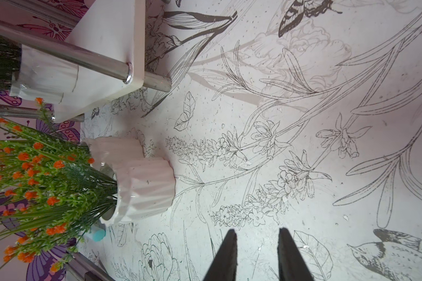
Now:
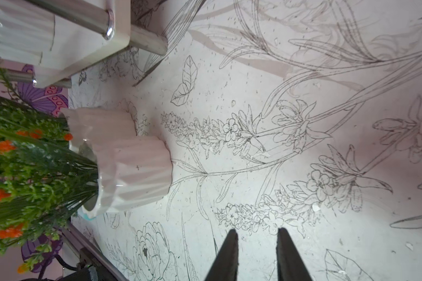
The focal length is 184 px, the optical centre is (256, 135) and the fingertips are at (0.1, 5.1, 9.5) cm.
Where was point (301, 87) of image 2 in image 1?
[269, 111]
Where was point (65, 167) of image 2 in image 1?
[92, 182]
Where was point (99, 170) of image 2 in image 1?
[118, 184]
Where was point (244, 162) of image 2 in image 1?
[232, 170]
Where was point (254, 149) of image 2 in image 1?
[239, 160]
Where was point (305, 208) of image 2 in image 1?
[277, 201]
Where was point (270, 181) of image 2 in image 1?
[252, 184]
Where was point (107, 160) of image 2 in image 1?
[124, 176]
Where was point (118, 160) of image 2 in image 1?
[133, 176]
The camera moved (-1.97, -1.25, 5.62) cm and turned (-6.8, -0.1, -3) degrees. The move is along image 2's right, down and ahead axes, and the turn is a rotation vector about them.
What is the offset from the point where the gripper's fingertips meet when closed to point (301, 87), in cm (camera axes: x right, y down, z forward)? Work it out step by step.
Match in image 1: (269, 111)
Lens distortion: small
Corrected for the turn = (269, 111) rotated by (6.8, 0.1, 3) degrees = (271, 89)
Disparity in x = 271 - 301 = -30 px
Pixels from centre = 271 - 256 = 15 px
Depth = (focal length * move right - pixels from centre * move ahead) / disparity = (184 * (-1.97) - 15 * 5.62) / (-30) = (-362.48 - 84.3) / (-30) = -446.78 / (-30) = 14.9 cm
Right of the camera ≈ 3.7 cm
Down from the camera ≈ -3.7 cm
From the fingertips = (right, down, depth) - fingertips = (3.7, -3.7, 14.9) - (0.1, 5.1, 9.5) = (3.6, -8.8, 5.4) cm
Between the fingers? no
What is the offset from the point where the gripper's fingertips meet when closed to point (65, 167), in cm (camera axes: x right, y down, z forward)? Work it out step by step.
Match in image 1: (92, 182)
Lens distortion: small
Corrected for the turn = (92, 182) rotated by (6.8, 0.1, 3) degrees = (94, 151)
Disparity in x = 94 - 65 = 29 px
Pixels from centre = 94 - 256 = -162 px
Depth = (focal length * move right - pixels from centre * move ahead) / disparity = (184 * (-1.97) - (-162) * 5.62) / 29 = (-362.48 - (-910.44)) / 29 = 547.96 / 29 = 18.9 cm
Right of the camera ≈ -19.6 cm
Down from the camera ≈ 3.0 cm
From the fingertips = (right, down, depth) - fingertips = (-19.6, 3.0, 18.9) - (0.1, 5.1, 9.5) = (-19.7, -2.1, 9.4) cm
Between the fingers? no
